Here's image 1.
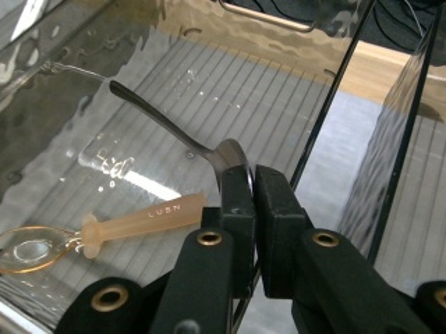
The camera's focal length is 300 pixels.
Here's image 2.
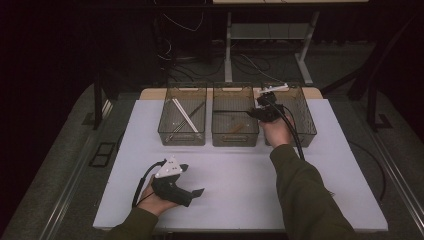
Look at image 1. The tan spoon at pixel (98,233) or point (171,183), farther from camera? Point (171,183).
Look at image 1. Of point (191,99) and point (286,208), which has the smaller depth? Point (286,208).
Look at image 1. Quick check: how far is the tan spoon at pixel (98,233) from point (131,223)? About 21 millimeters.
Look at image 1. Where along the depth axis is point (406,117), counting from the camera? About 146 millimeters.
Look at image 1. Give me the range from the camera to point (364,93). About 246 millimeters.
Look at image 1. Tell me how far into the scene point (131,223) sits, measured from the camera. About 181 millimeters.
